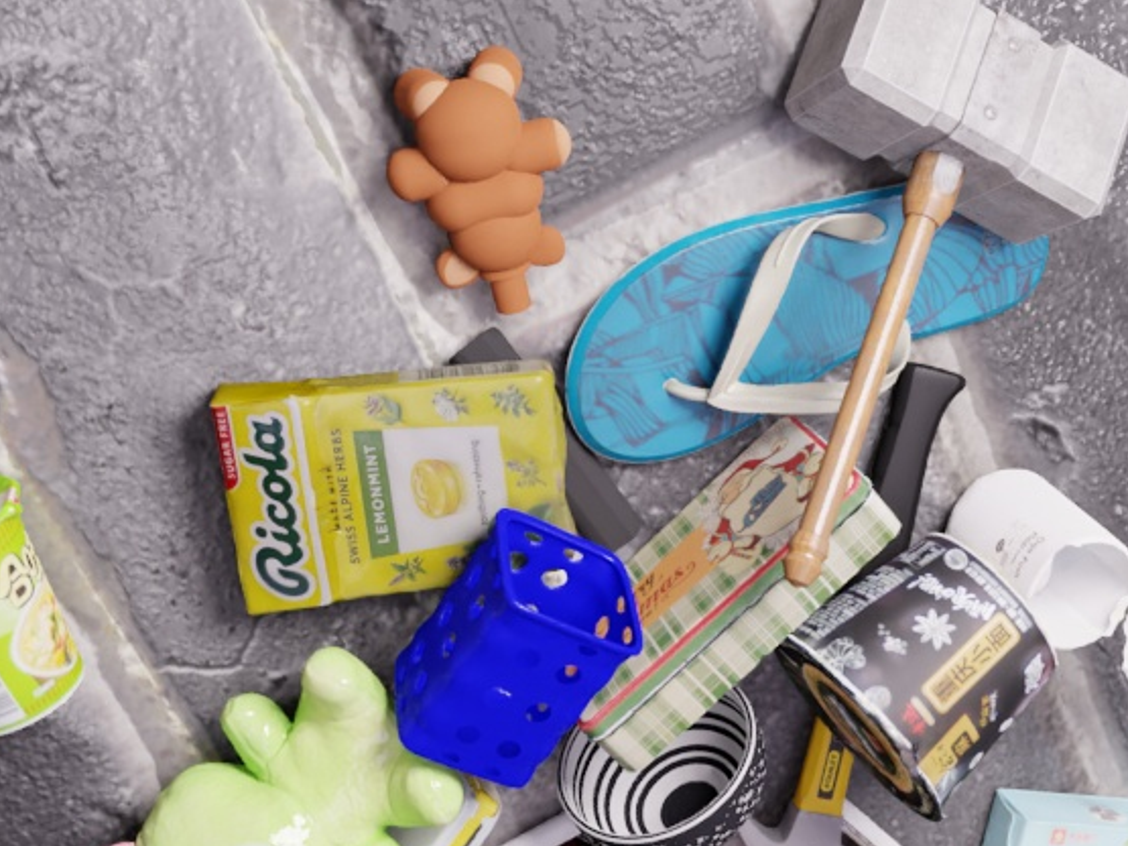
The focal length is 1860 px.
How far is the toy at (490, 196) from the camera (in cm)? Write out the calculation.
Opposite edges: (498, 46), (500, 312)
True size parallel to the image plane ≈ 13.7 cm
Apparent size = √((500 − 498)² + (312 − 46)²) = 266 px
Distance = focal length × true size ÷ apparent size = 1860 × 13.7 ÷ 266 = 95.8 cm
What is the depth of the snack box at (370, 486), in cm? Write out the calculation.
Opposite edges: (224, 502), (565, 456)
True size parallel to the image plane ≈ 18.3 cm
Apparent size = √((565 − 224)² + (502 − 456)²) = 344 px
Distance = focal length × true size ÷ apparent size = 1860 × 18.3 ÷ 344 = 98.9 cm
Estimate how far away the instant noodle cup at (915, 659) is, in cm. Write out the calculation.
Opposite edges: (844, 586), (997, 739)
True size parallel to the image plane ≈ 12.0 cm
Apparent size = √((997 − 844)² + (739 − 586)²) = 216 px
Distance = focal length × true size ÷ apparent size = 1860 × 12.0 ÷ 216 = 103.3 cm
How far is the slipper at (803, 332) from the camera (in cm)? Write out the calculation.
Opposite edges: (567, 411), (1046, 238)
True size parallel to the image plane ≈ 27.9 cm
Apparent size = √((1046 − 567)² + (411 − 238)²) = 509 px
Distance = focal length × true size ÷ apparent size = 1860 × 27.9 ÷ 509 = 102.0 cm
